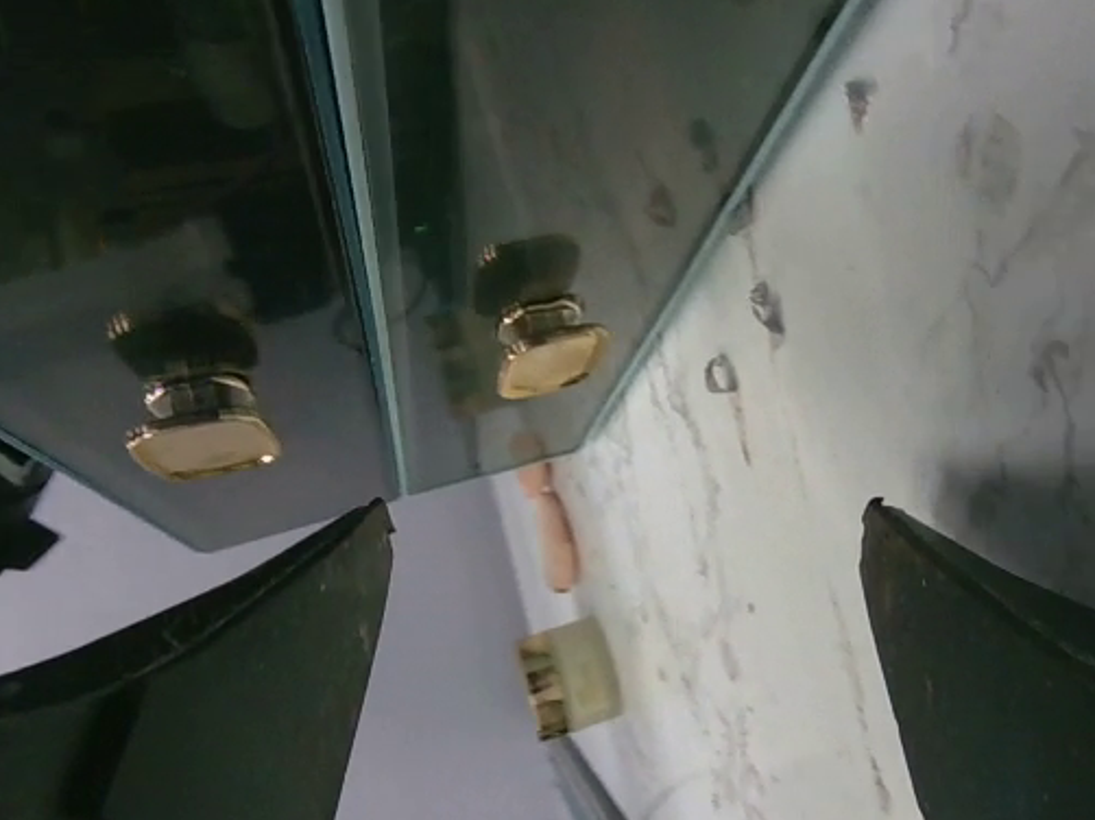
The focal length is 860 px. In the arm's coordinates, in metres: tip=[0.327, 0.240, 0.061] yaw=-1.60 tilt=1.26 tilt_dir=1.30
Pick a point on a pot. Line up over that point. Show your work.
Pot: at (566, 679)
Spot straight below the gripper: (881, 459)
Error right in the picture: about -0.166 m
Error up in the picture: about -0.272 m
Picture right, in the arm's axes = (cos(yaw), sin(yaw)) = (cos(-1.60), sin(-1.60)) = (-0.029, -1.000)
Picture up, in the arm's axes = (-sin(yaw), cos(yaw)) = (1.000, -0.029)
Move = error right * picture right + error up * picture up = -0.166 * (-0.029, -1.000) + (-0.272) * (1.000, -0.029) = (-0.267, 0.174) m
Goal = tip + move = (0.327, 0.240) + (-0.267, 0.174) = (0.060, 0.414) m
Length of the move = sqrt((-0.267)^2 + 0.174^2) = 0.319 m
Lined up to begin with (within 0.02 m)? 0.319 >= 0.02, so no
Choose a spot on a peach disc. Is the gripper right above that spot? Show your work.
Peach disc: at (559, 535)
Spot straight below the gripper: (881, 459)
Error right in the picture: about -0.231 m
Error up in the picture: about -0.235 m
Picture right, in the arm's axes = (cos(yaw), sin(yaw)) = (cos(-1.60), sin(-1.60)) = (-0.029, -1.000)
Picture up, in the arm's axes = (-sin(yaw), cos(yaw)) = (1.000, -0.029)
Move = error right * picture right + error up * picture up = -0.231 * (-0.029, -1.000) + (-0.235) * (1.000, -0.029) = (-0.228, 0.238) m
Goal = tip + move = (0.327, 0.240) + (-0.228, 0.238) = (0.099, 0.478) m
Length of the move = sqrt((-0.228)^2 + 0.238^2) = 0.330 m
Lined up (within 0.02 m)? 0.330 >= 0.02, so no
